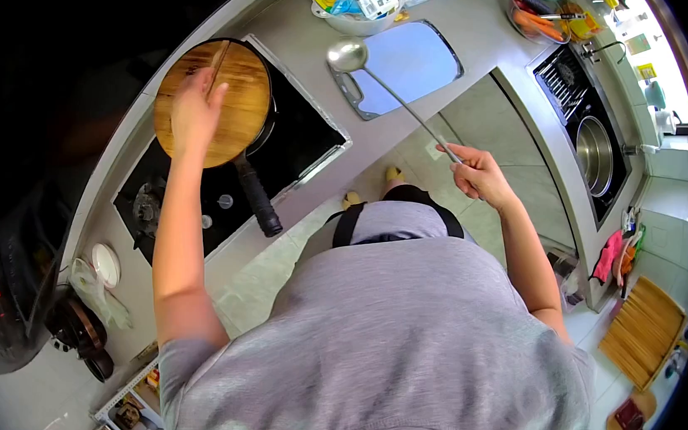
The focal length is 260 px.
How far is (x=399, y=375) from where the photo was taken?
160 millimetres

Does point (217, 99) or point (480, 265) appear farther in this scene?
point (217, 99)

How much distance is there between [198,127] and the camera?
303 millimetres

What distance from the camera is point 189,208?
31.2 cm

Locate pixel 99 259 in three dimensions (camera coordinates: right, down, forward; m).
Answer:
(-1.016, 0.195, 0.692)

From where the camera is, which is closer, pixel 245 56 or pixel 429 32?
pixel 245 56

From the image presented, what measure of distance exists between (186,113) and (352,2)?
509 millimetres

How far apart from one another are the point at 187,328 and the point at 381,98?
641mm

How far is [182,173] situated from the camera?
0.996 feet

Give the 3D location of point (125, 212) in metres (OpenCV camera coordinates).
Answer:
(-0.781, -0.008, 0.672)

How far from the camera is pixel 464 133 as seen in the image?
44.23 inches

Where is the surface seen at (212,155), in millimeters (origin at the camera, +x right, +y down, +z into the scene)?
(-289, -132, 503)

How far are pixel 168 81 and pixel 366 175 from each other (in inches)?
44.44

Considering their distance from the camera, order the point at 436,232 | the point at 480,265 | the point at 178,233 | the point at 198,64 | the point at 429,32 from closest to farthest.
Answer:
the point at 480,265
the point at 178,233
the point at 436,232
the point at 198,64
the point at 429,32

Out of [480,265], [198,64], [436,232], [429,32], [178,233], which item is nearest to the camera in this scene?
[480,265]

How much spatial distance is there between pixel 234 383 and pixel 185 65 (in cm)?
64.2

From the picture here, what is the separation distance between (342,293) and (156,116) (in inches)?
23.39

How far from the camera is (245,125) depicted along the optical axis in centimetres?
49.5

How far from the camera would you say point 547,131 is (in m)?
0.580

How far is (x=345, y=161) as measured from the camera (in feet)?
2.045

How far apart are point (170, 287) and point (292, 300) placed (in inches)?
7.74

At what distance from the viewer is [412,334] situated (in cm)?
18.6
